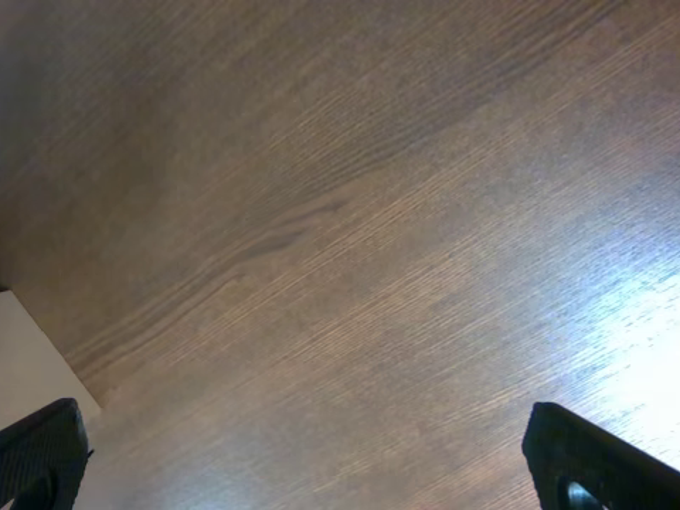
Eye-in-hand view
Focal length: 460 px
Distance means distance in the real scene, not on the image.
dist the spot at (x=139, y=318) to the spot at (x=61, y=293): 74mm
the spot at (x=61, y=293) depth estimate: 378mm
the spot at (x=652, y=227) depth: 322mm
